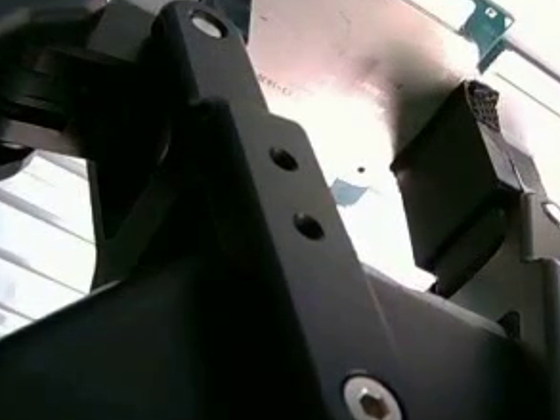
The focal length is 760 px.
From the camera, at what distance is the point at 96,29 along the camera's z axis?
11.2cm

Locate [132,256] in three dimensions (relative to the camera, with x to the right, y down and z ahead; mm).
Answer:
(-20, 6, 104)

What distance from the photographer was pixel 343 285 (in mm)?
79

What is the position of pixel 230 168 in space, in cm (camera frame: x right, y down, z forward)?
(-0.6, -0.5, 8.7)

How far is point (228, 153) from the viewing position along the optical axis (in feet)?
0.290

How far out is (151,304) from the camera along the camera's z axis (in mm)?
77

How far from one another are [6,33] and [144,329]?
44 millimetres

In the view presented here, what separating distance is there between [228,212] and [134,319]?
17 millimetres

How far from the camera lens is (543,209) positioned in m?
0.128

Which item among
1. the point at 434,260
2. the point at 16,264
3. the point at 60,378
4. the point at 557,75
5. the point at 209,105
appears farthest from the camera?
the point at 16,264

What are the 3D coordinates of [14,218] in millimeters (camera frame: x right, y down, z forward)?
(-150, 5, 428)

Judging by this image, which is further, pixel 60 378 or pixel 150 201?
pixel 150 201

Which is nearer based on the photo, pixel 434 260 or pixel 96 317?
pixel 96 317

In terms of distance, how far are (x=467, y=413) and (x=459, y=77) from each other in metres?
0.085

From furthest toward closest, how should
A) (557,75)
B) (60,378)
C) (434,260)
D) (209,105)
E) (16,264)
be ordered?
(16,264)
(557,75)
(434,260)
(209,105)
(60,378)

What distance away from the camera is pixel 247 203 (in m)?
0.083

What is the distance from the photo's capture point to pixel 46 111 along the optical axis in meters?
0.110

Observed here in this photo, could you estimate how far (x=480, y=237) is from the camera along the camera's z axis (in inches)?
5.16

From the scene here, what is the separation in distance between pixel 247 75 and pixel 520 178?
0.057 m

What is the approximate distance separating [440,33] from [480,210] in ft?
0.129

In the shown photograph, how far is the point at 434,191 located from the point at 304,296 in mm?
78

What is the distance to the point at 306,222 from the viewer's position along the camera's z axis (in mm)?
86

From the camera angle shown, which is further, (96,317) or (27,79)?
(27,79)
